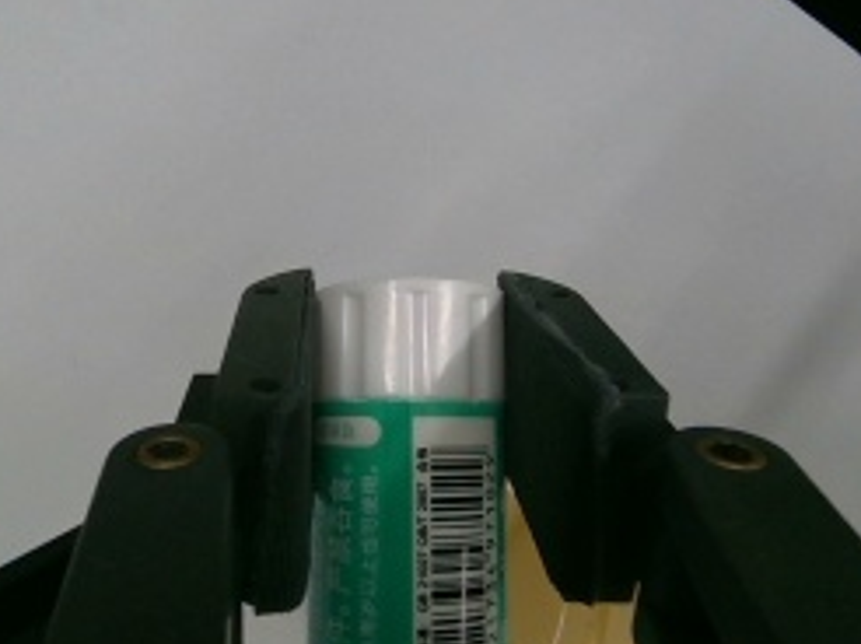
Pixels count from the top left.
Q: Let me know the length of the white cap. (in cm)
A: 2.0 cm
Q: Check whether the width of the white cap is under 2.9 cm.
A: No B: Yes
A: B
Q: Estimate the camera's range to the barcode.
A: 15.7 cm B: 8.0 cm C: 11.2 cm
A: B
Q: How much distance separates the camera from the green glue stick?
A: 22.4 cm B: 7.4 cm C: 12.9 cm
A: B
